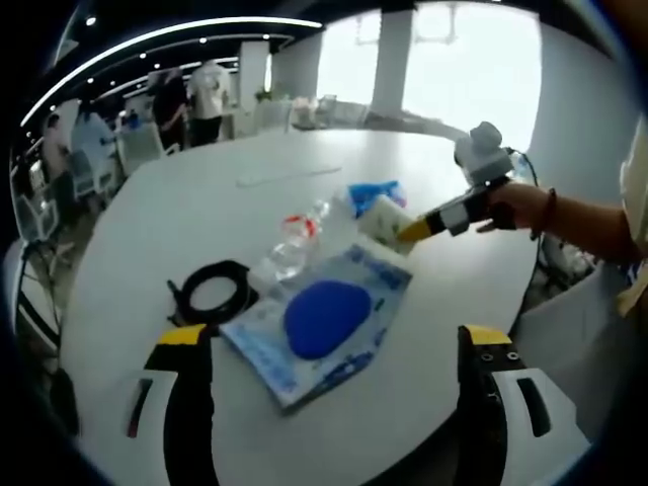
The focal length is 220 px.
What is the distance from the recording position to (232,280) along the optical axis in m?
0.26

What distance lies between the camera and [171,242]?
0.30 meters

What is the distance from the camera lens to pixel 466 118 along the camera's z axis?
174.6 centimetres

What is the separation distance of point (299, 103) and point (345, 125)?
40.08 inches

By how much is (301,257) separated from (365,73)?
3.61m

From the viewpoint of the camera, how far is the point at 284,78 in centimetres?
445.7

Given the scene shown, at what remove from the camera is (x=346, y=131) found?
118.7 centimetres

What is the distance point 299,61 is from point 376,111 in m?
2.94

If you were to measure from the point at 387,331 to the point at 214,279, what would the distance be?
22.6cm

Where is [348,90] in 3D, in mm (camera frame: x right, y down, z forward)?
(281, -2543, 3083)

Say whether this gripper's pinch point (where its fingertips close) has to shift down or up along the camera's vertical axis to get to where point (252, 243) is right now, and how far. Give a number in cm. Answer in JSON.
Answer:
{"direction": "up", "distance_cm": 4.2}

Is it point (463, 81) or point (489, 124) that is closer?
point (489, 124)

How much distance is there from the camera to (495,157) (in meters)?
0.19

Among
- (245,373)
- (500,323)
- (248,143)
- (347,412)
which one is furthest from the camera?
(248,143)

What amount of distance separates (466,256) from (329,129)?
102.84 inches

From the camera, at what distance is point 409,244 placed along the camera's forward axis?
0.909 feet

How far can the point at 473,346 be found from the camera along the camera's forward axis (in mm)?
74

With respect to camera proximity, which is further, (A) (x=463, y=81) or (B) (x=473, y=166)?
(A) (x=463, y=81)

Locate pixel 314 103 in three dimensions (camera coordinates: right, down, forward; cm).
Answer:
(-28.4, -210.1, 289.8)

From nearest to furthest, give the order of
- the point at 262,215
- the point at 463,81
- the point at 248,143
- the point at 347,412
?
the point at 347,412, the point at 262,215, the point at 248,143, the point at 463,81

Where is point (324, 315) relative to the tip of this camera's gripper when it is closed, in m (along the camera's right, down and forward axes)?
(-0.006, 0.034, 0.099)

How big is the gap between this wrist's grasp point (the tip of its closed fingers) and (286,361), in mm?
93

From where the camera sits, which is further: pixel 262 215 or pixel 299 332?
pixel 262 215

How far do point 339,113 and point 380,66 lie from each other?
107.9cm

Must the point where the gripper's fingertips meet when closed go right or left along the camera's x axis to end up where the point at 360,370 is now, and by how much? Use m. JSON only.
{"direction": "right", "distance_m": 0.031}

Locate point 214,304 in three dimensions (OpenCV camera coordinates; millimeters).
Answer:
(-143, 80, 223)

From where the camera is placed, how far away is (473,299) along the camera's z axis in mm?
259
